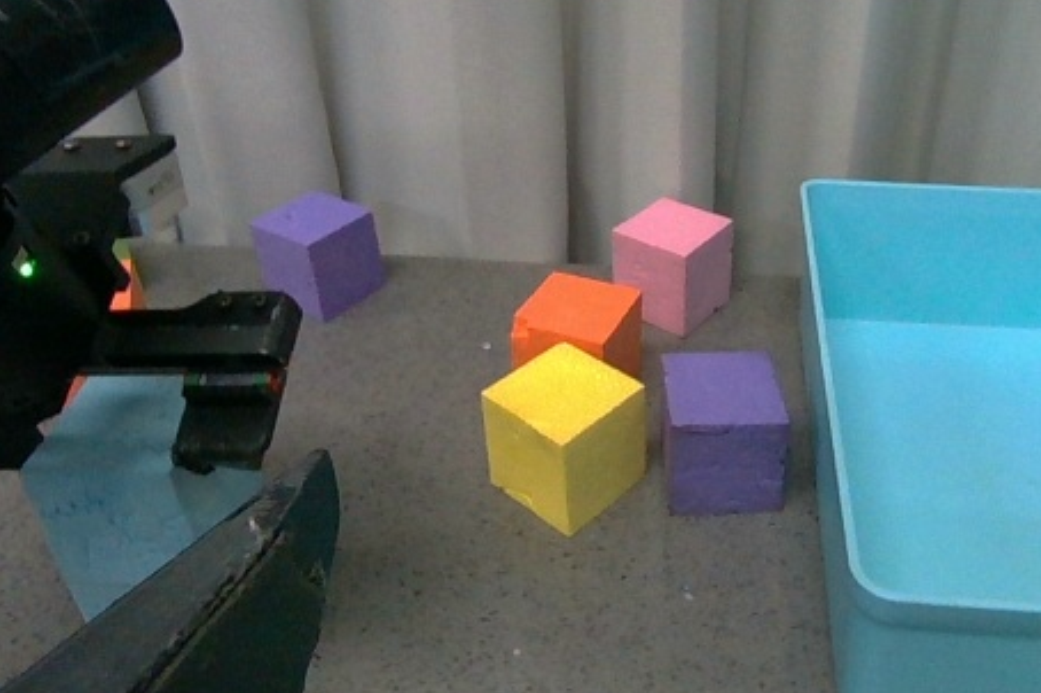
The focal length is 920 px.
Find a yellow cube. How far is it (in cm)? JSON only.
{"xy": [565, 418], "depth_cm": 43.9}
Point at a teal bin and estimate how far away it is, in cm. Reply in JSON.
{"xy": [998, 338], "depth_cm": 60.2}
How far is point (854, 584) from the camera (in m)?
0.31
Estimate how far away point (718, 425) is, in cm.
43.4
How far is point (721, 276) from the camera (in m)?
0.63
